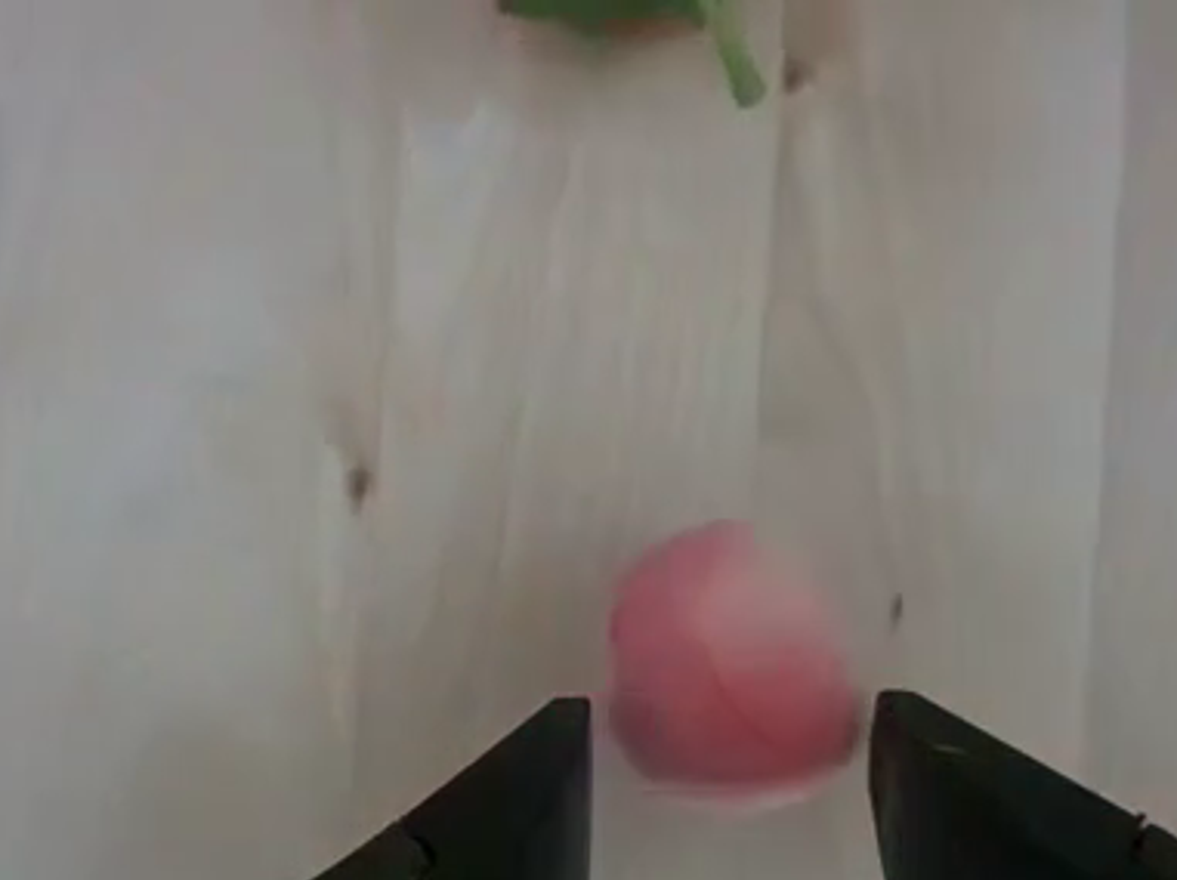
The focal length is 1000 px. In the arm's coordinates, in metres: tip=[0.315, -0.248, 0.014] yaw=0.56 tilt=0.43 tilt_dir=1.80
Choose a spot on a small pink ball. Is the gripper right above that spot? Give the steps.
Small pink ball: at (733, 656)
Going straight down, the gripper lands at: (706, 739)
Gap right in the image ≈ 0.003 m
Gap up in the image ≈ 0.009 m
Image right, in the arm's axes = (cos(yaw), sin(yaw)) = (cos(0.56), sin(0.56)) = (0.847, 0.531)
Image up, in the arm's axes = (-sin(yaw), cos(yaw)) = (-0.531, 0.847)
Move = gap right × image right + gap up × image up = 0.003 × (0.847, 0.531) + 0.009 × (-0.531, 0.847) = (-0.002, 0.009) m
New position = tip + move = (0.315, -0.248) + (-0.002, 0.009) = (0.313, -0.239) m
Length of the move = √((-0.002)² + 0.009²) = 0.009 m
Lined up (within 0.02 m)? 0.009 < 0.02, so yes
